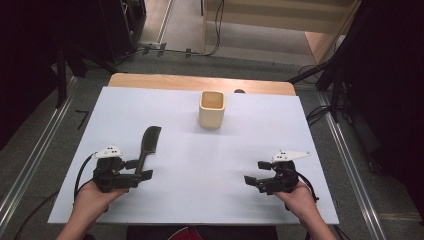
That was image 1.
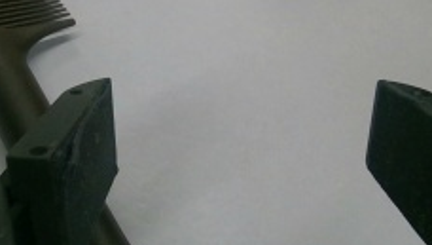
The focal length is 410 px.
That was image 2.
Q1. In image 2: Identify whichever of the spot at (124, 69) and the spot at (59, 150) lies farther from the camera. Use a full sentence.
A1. Between the spot at (124, 69) and the spot at (59, 150), the one lying at greater depth is the spot at (124, 69).

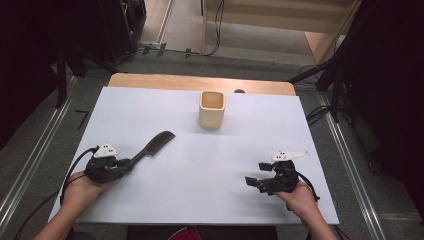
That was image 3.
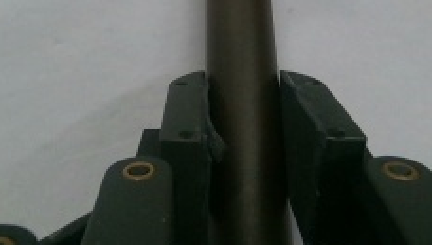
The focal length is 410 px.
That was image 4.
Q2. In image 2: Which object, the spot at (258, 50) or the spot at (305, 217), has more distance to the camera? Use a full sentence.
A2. Of the spot at (258, 50) and the spot at (305, 217), the camera is farther from the spot at (258, 50).

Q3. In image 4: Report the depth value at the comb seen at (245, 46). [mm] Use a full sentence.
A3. The comb seen at (245, 46) sits 100 millimetres from the camera.

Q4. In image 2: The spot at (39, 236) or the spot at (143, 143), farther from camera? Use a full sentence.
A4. Measured from the camera, the farther of the spot at (39, 236) and the spot at (143, 143) is the spot at (143, 143).

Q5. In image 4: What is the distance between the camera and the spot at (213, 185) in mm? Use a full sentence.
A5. The camera depth at the spot at (213, 185) is 90 millimetres.

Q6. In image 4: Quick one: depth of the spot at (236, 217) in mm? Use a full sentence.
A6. The z-distance from the camera to the spot at (236, 217) is 85 millimetres.

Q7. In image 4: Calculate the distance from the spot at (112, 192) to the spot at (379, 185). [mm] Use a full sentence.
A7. The estimated distance from the spot at (379, 185) to the spot at (112, 192) is 43 millimetres.

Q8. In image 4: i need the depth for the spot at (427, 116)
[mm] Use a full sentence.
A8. The camera sees the spot at (427, 116) at a depth of 130 millimetres.

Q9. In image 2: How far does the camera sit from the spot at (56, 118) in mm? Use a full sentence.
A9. The range from the camera to the spot at (56, 118) is 79 millimetres.

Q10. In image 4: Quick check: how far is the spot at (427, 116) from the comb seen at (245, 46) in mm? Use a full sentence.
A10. Measured in 3D, the distance from the spot at (427, 116) to the comb seen at (245, 46) is 68 millimetres.

